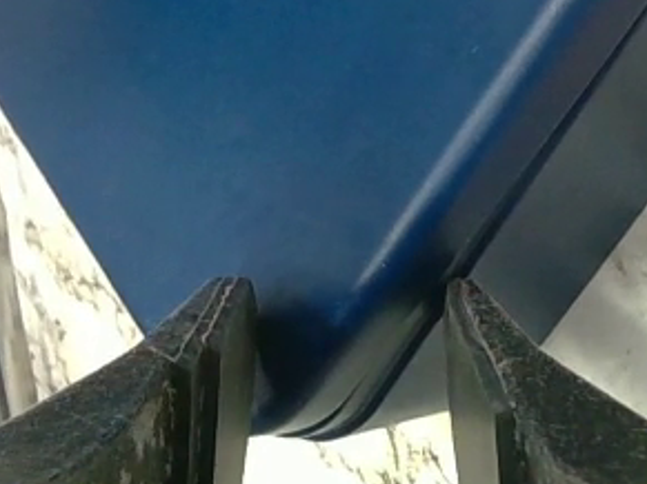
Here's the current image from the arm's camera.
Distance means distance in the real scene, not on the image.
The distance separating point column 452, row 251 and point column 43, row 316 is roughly nine inches.
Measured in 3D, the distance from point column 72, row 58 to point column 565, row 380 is six inches.
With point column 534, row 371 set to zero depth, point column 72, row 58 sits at four inches.
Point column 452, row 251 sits five inches from the camera.
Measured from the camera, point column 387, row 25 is five inches away.
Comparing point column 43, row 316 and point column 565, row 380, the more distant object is point column 43, row 316.
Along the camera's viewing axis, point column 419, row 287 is five inches out.
